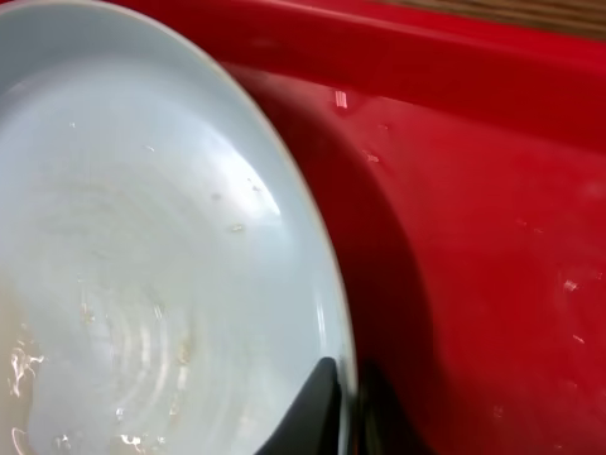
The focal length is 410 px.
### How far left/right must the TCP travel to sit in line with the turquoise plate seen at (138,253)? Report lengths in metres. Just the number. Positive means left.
+0.063

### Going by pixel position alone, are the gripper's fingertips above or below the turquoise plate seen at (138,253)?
below

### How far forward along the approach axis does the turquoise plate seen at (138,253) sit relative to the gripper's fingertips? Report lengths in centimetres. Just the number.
3.6

